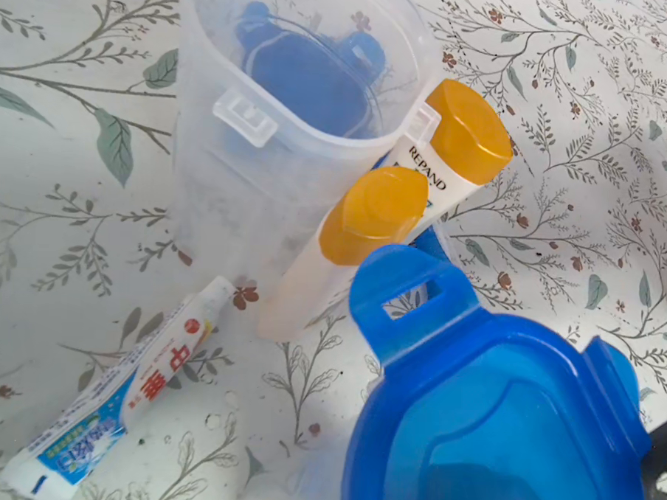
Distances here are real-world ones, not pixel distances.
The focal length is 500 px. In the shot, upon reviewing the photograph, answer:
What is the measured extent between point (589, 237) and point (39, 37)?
1.182ft

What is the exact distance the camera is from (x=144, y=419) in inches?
9.07

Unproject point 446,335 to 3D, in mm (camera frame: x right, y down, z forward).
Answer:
(28, 19, 117)

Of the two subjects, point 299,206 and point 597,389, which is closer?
point 597,389

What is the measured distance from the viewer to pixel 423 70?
16.5 centimetres

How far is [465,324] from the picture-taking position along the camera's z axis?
11.7 centimetres

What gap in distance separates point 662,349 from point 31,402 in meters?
0.391

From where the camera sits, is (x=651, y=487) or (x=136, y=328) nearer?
(x=651, y=487)

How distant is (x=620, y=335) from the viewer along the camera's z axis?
33.3 cm

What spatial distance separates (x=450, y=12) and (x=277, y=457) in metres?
0.334

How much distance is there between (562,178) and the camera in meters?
0.372

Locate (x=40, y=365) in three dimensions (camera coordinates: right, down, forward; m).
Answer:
(-0.114, 0.044, 0.227)

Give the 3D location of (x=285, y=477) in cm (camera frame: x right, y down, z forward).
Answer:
(-2.0, 9.9, 23.7)

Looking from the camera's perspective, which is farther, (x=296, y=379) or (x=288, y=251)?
(x=296, y=379)

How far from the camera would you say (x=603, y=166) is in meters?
0.395

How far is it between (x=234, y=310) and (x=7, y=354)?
8.7 centimetres

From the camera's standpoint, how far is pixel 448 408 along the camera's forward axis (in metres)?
0.112

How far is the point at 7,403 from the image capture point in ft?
0.718

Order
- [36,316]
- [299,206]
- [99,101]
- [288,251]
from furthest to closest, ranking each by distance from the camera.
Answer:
[99,101] → [36,316] → [288,251] → [299,206]

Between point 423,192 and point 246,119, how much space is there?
0.064 meters

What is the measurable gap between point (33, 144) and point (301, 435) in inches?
6.90

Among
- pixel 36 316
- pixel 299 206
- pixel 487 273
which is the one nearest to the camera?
pixel 299 206

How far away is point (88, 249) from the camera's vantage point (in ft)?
0.814
